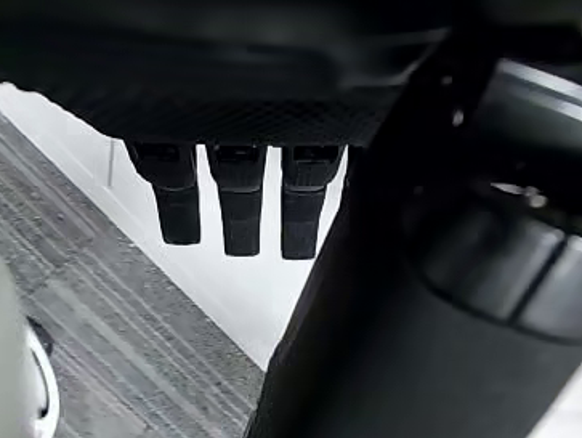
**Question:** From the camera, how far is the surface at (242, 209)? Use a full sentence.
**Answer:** The surface at (242, 209) lies at roughly 15.5 centimetres from the camera.

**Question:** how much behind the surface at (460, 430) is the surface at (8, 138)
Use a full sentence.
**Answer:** The distance from the camera to the surface at (8, 138) exceeds that to the surface at (460, 430) by 52.9 centimetres.

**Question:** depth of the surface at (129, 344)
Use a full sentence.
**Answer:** The surface at (129, 344) has a depth from the camera of 56.4 centimetres.

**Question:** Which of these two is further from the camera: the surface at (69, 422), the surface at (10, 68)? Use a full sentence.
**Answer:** Of the surface at (69, 422) and the surface at (10, 68), the one sitting further away is the surface at (69, 422).

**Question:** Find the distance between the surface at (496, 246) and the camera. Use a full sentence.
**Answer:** From where the picture was taken, the surface at (496, 246) is about 4.2 centimetres away.

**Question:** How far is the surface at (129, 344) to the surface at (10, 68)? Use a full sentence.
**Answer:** The 3D distance between the surface at (129, 344) and the surface at (10, 68) comes to 55.8 centimetres.

